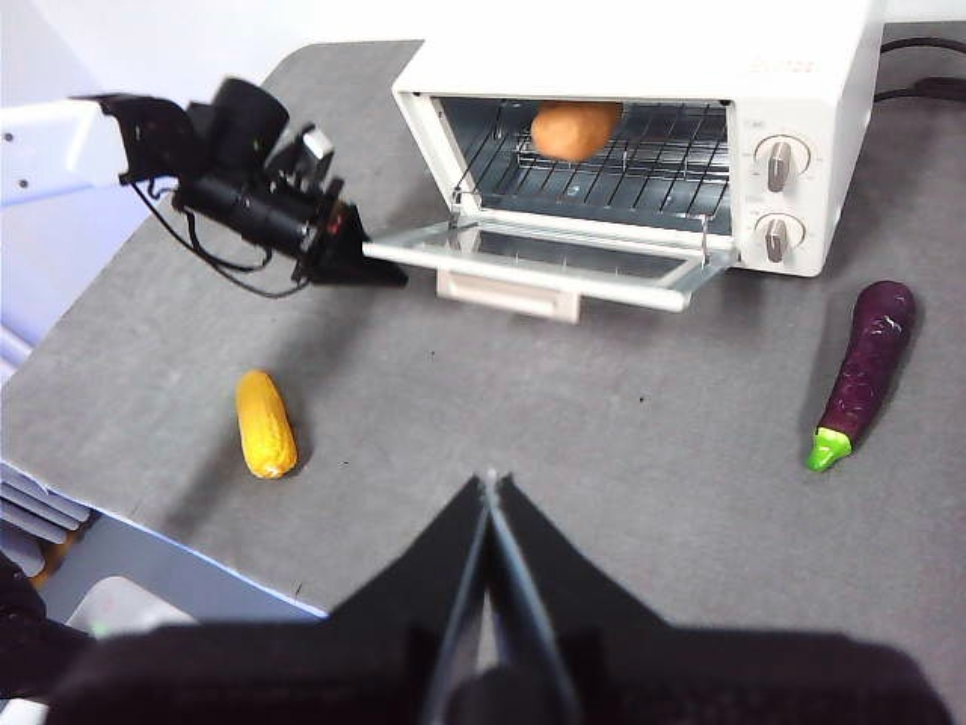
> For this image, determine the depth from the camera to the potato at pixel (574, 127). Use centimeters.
Approximately 56.5 centimeters.
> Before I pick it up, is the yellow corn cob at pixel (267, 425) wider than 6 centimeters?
No
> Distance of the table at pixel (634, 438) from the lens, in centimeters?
56.6 centimeters.
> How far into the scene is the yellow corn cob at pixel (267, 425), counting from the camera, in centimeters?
Depth: 64.3 centimeters.
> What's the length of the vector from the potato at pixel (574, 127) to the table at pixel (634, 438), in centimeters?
My estimate is 26.3 centimeters.
